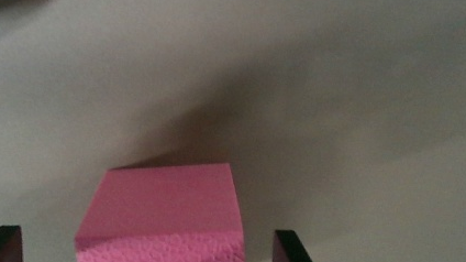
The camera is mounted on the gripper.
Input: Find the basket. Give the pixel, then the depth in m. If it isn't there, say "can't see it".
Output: can't see it
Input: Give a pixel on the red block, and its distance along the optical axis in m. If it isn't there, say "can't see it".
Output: (162,254), 0.137m
